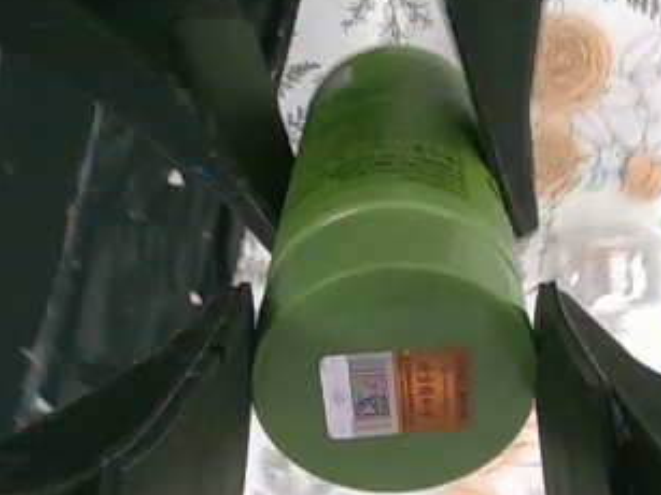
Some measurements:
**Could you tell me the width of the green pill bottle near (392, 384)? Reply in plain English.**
Roughly 0.042 m.

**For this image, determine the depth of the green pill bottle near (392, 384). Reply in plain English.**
Looks like 0.141 m.

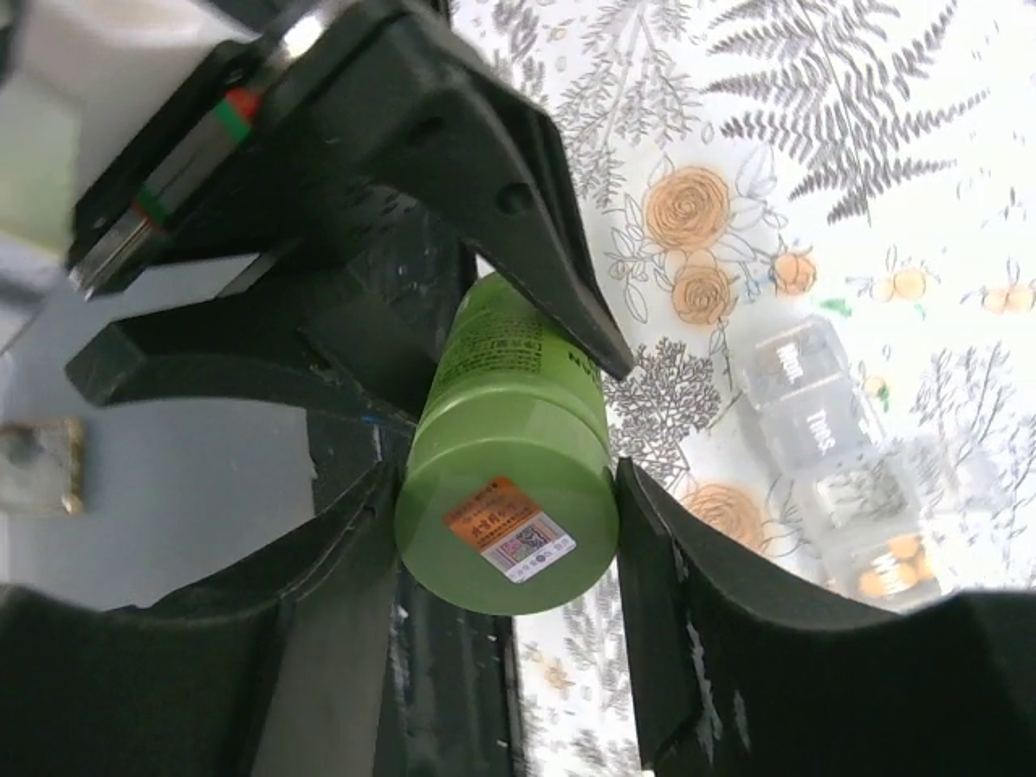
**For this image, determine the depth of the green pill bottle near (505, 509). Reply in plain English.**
Looks like 0.132 m.

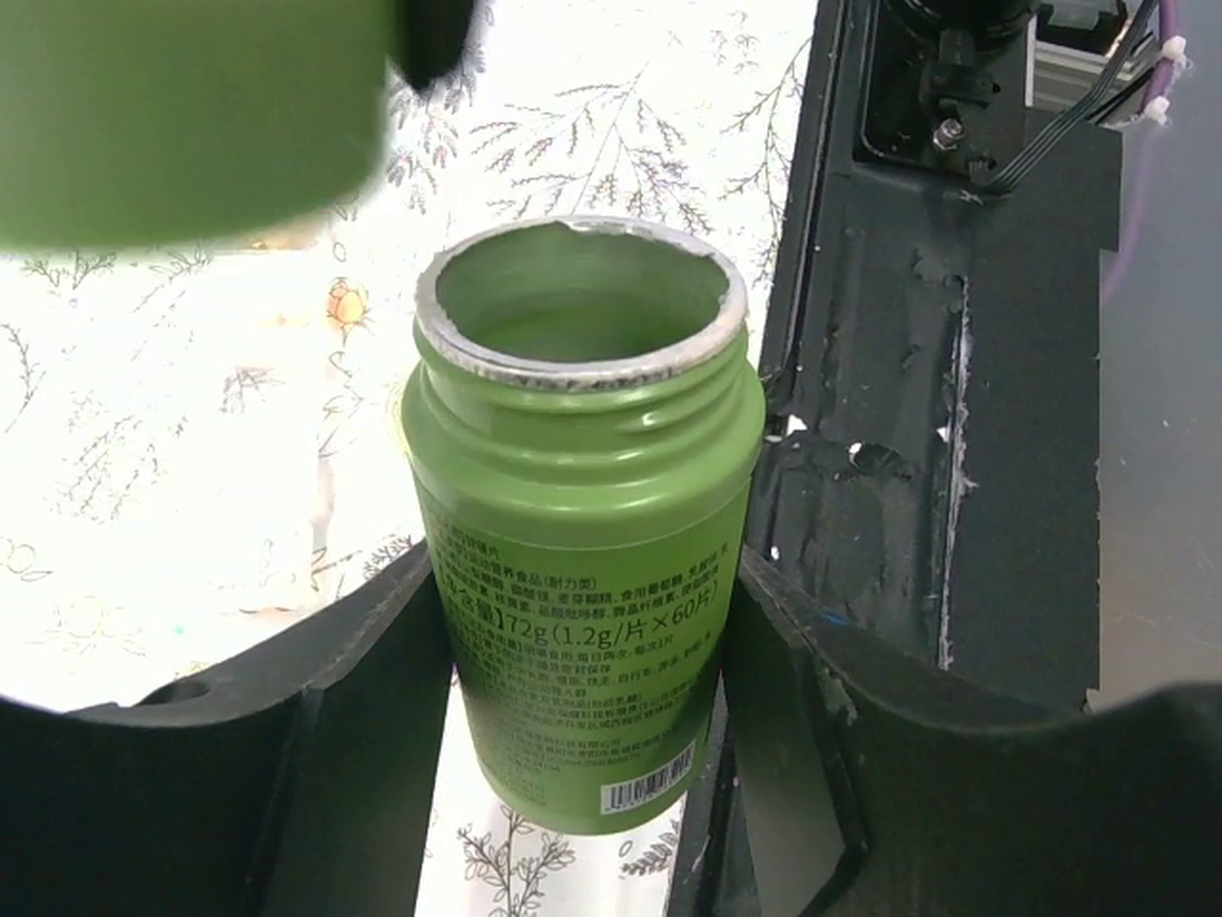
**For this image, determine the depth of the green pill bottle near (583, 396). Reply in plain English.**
Looks like 0.079 m.

